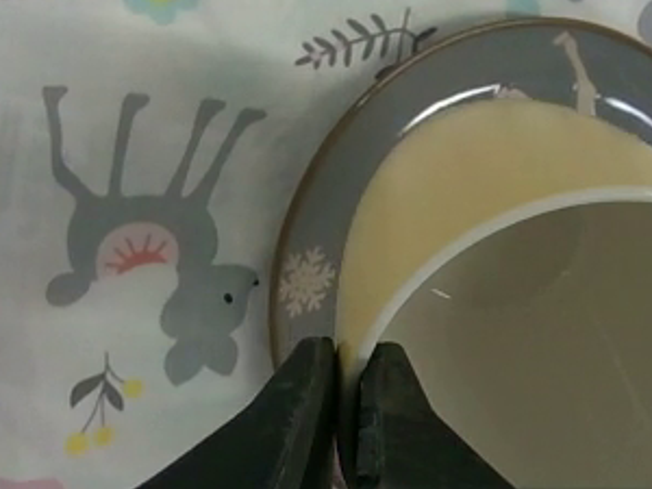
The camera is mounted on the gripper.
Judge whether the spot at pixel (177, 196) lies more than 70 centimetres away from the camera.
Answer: No.
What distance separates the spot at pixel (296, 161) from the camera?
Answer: Roughly 30.5 centimetres.
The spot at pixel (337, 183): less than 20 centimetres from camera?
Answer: No.
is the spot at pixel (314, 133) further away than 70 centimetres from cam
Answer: No.
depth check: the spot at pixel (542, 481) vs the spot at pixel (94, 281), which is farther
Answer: I think the spot at pixel (94, 281).
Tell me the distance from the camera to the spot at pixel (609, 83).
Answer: 32.6 centimetres or so.
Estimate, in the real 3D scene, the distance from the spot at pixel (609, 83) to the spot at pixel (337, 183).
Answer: I'd say 11.7 centimetres.
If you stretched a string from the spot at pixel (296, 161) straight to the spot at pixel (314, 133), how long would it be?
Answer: About 1.2 centimetres, straight-line.
